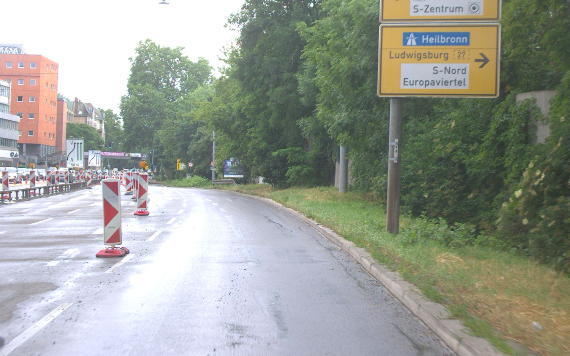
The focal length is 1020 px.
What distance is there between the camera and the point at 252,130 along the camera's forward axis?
6176 centimetres

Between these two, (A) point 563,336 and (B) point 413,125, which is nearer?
(A) point 563,336

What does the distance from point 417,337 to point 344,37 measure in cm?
2876

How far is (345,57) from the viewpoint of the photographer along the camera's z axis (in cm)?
3672

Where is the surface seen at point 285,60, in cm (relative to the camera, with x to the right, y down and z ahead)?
(10, -563, 5061)

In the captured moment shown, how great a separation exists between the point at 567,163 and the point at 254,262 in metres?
5.15

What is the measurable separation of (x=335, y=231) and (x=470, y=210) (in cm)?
447

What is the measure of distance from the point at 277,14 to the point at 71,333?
43726 millimetres

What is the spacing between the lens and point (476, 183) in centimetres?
2542

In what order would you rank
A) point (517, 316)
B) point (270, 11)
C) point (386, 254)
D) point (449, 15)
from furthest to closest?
1. point (270, 11)
2. point (449, 15)
3. point (386, 254)
4. point (517, 316)

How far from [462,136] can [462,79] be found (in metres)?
7.05

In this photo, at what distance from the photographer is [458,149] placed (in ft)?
84.4

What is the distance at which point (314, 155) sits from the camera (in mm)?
49888

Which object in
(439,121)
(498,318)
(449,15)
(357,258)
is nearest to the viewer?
(498,318)

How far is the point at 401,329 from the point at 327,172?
41199mm

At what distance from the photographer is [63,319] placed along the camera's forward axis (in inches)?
388

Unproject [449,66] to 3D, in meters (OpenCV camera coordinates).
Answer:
(3.15, -2.04, 19.28)

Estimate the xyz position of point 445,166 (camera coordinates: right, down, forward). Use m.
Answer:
(4.15, -0.20, 25.97)

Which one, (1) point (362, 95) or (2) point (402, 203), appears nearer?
(2) point (402, 203)

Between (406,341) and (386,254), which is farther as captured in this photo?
(386,254)

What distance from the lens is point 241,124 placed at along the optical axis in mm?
66356

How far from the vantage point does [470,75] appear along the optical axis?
19172mm

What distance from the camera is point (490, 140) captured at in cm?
2545
